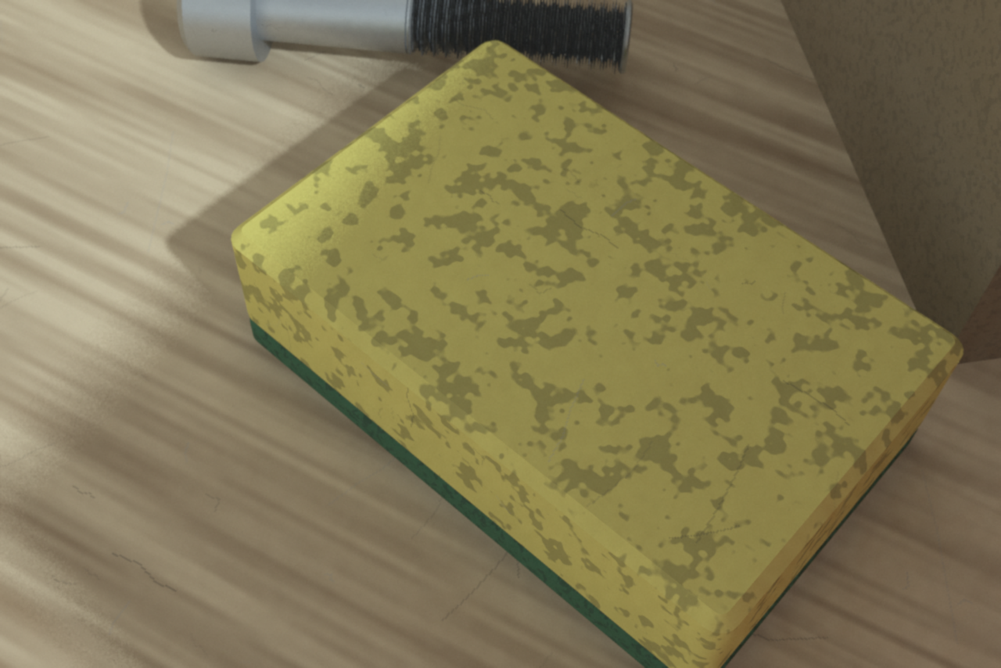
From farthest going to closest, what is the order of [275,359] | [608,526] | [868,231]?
[868,231]
[275,359]
[608,526]

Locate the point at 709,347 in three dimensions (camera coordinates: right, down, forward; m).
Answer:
(0.033, 0.002, 0.202)

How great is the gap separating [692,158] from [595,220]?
0.059 meters

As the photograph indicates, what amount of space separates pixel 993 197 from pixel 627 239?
6.1 centimetres

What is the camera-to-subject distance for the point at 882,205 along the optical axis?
25.5cm

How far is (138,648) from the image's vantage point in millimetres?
203

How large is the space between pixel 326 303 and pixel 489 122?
0.048m

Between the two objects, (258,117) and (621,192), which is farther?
(258,117)

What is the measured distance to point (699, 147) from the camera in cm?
26.8

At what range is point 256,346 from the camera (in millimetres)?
237

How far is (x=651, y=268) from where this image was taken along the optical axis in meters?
0.211

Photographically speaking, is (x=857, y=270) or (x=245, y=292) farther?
(x=857, y=270)

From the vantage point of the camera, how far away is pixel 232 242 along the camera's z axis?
213 millimetres

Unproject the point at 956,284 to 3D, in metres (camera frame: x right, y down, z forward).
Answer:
(0.082, -0.009, 0.229)

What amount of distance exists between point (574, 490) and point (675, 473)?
1.5cm

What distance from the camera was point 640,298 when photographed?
207 millimetres

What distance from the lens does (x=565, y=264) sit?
211mm
